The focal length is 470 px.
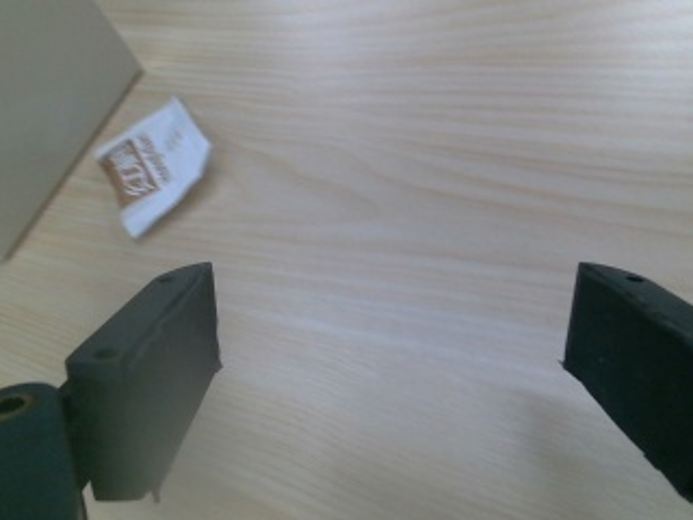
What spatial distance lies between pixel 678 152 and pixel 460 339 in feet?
0.335

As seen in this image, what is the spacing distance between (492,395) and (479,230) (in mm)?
57

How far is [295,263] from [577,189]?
10.5 cm

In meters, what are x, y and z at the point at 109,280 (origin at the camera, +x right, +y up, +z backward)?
(-0.098, -0.009, -0.195)

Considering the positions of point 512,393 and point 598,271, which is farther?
point 512,393

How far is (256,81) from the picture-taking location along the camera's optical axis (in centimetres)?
23.3

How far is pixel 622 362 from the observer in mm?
82

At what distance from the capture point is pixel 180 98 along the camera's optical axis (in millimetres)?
240

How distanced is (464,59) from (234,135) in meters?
0.109

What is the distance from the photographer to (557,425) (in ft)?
0.438

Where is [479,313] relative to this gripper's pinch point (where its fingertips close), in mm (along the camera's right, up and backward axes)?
(34, -11, -41)

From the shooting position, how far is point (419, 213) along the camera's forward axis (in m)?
0.175

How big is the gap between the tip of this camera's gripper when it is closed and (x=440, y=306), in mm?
51

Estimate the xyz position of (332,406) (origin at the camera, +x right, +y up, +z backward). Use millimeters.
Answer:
(-4, -47, -150)

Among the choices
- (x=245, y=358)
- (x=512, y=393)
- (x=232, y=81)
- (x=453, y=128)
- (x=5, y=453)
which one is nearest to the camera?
(x=5, y=453)

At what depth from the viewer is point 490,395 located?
0.141 metres

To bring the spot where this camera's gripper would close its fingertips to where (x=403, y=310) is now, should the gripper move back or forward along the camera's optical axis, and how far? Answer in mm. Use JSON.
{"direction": "forward", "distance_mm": 47}

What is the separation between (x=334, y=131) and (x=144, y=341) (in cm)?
15.2

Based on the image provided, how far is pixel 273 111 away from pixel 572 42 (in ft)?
0.436

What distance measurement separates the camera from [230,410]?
158 mm

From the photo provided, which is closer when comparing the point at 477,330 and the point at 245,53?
the point at 477,330

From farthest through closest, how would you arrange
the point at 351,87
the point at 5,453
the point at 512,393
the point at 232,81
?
1. the point at 232,81
2. the point at 351,87
3. the point at 512,393
4. the point at 5,453

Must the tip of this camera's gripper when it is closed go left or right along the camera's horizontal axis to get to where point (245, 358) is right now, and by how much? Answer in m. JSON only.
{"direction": "left", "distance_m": 0.045}

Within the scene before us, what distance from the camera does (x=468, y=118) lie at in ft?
0.624

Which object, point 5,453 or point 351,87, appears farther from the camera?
point 351,87

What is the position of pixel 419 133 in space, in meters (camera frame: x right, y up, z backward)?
(0.030, 0.052, -0.193)

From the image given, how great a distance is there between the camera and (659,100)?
17.3 cm
